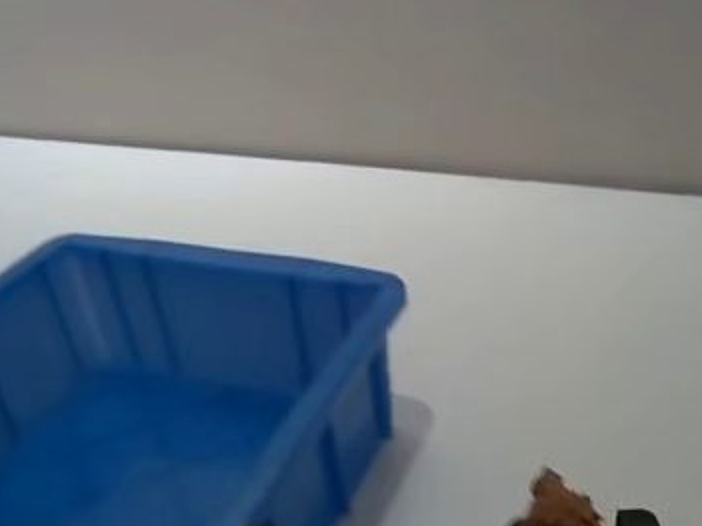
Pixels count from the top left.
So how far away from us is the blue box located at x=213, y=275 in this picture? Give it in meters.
Roughly 0.357 m from the viewpoint.

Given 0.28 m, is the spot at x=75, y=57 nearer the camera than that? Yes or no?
No

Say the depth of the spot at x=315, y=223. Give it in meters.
Its depth is about 0.531 m.

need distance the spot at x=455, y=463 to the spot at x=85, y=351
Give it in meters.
That's roughly 0.191 m.

